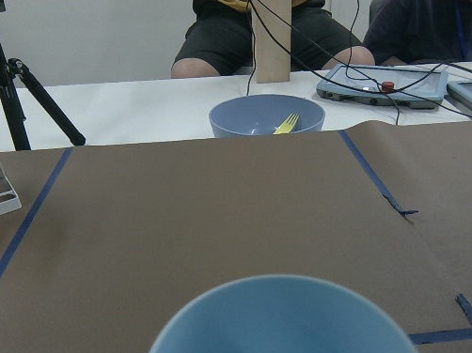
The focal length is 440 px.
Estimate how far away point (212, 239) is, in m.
0.441
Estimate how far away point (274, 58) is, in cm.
115.8
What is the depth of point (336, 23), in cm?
142.2
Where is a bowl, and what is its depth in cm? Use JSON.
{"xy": [256, 114], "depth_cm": 81.8}
